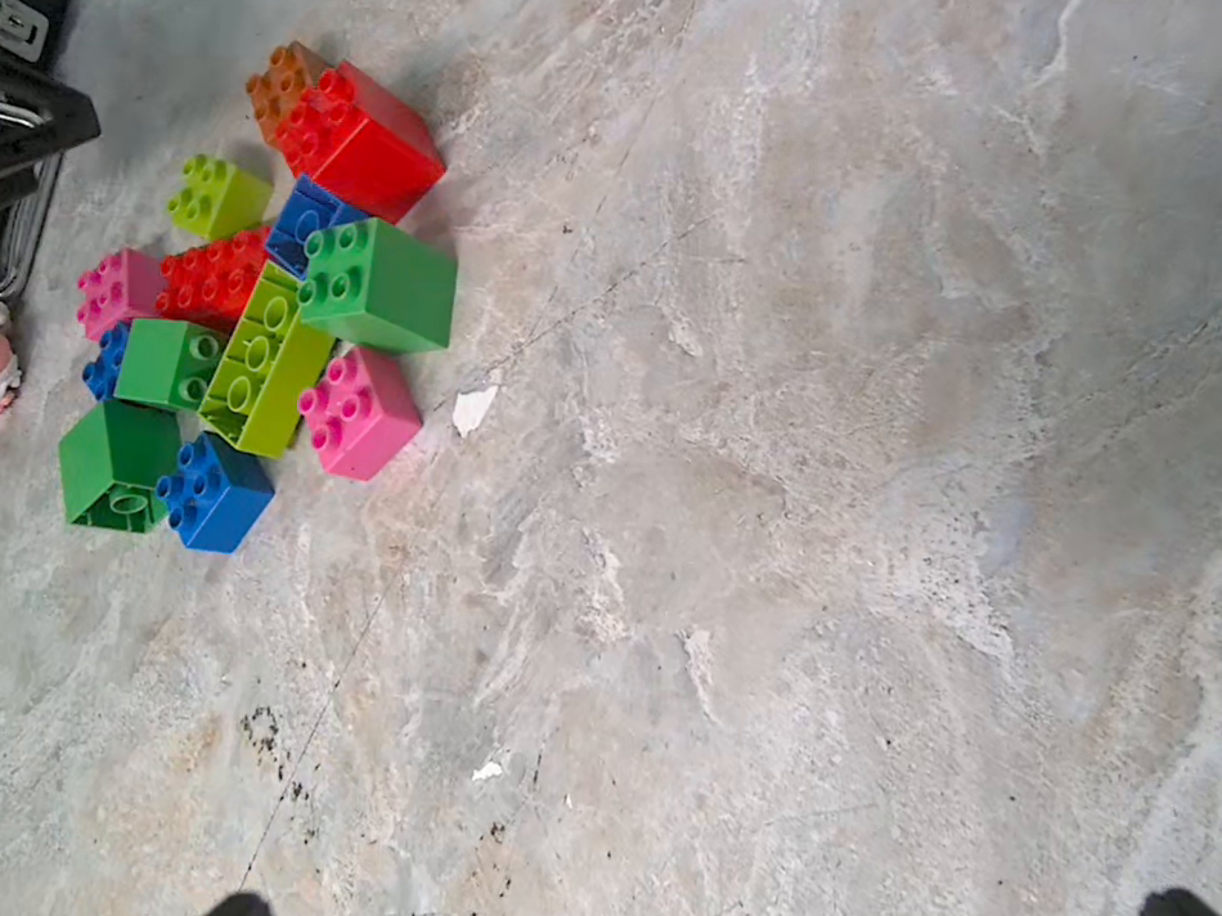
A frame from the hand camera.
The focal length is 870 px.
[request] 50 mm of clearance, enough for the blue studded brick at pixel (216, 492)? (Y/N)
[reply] Y
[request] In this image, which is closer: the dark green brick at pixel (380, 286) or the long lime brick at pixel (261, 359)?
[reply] the dark green brick
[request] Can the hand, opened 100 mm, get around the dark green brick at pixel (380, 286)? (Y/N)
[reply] Y
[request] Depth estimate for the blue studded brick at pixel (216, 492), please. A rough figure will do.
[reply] about 335 mm
